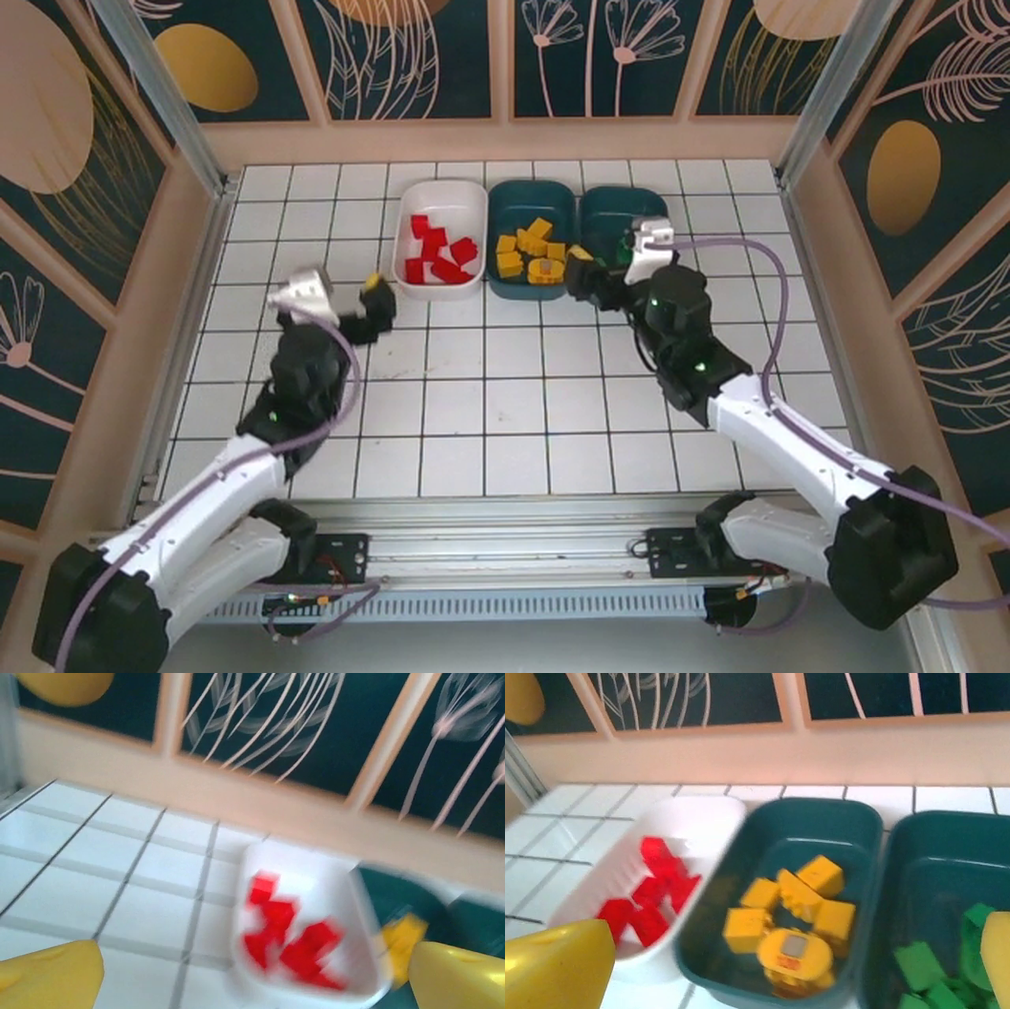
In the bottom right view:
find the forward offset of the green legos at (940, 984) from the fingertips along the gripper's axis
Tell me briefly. Something like 13.0cm.
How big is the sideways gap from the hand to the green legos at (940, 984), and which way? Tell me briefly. Roughly 11.8cm to the right for the green legos at (940, 984).
